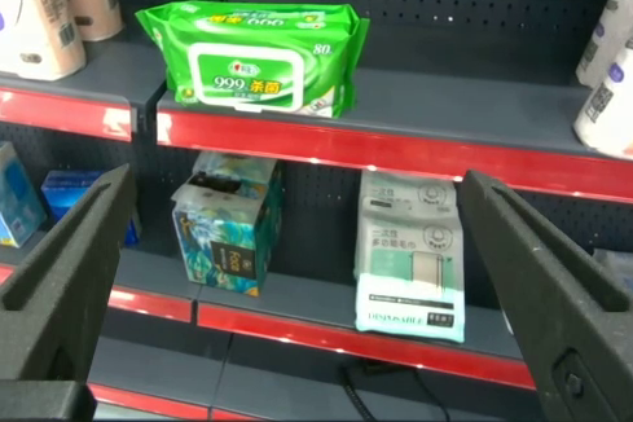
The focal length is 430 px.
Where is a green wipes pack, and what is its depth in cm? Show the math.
Location: (249, 57)
Edge pixels: (162, 56), (356, 61)
Size in the image = sqrt((356 - 162)^2 + (61 - 56)^2) = 194 px
Actual size ≈ 19.4 cm
Depth = focal length * actual size / size in the image = 430 * 19.4 / 194 = 43.0 cm
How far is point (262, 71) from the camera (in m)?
0.411
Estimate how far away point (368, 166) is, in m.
0.447
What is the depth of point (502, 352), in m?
0.679
